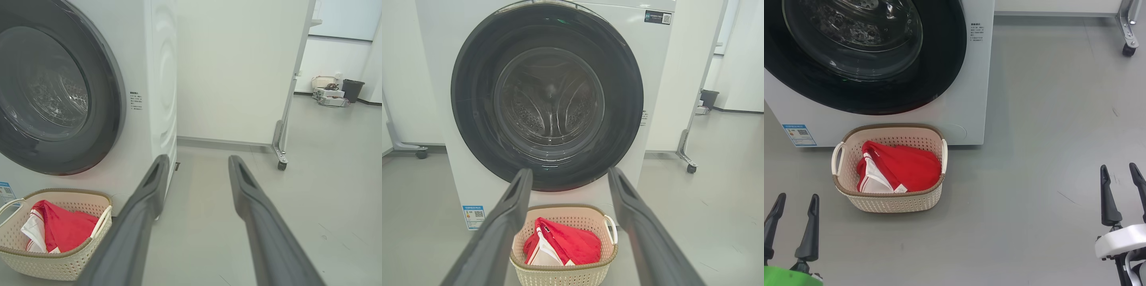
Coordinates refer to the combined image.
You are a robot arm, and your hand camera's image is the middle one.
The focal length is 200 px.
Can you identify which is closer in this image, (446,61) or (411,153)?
(446,61)

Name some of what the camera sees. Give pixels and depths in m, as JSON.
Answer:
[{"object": "basket", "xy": [566, 208], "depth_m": 0.609}, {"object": "shut door", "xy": [625, 99], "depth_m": 0.504}]

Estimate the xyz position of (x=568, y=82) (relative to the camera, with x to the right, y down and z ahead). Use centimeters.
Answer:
(-1.2, -16.2, 52.6)

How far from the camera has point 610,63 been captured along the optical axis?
1.558 feet

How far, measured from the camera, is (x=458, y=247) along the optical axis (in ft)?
1.80

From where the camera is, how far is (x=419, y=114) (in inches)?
38.61

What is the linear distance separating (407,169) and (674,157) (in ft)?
5.05

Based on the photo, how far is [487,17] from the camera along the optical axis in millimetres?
427

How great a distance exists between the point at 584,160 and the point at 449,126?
38.5 centimetres

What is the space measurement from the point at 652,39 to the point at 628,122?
20.7cm

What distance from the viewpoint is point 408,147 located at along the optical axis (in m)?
1.01

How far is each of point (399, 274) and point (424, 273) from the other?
5.6cm

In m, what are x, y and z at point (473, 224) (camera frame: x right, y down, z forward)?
(-0.345, 0.283, 0.644)

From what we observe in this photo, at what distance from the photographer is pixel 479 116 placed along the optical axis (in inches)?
19.76

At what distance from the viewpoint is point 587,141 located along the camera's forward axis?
1.877ft

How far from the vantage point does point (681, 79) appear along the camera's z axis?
1.10 meters

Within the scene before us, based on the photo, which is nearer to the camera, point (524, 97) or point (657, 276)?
point (657, 276)

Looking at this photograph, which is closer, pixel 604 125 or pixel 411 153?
pixel 604 125
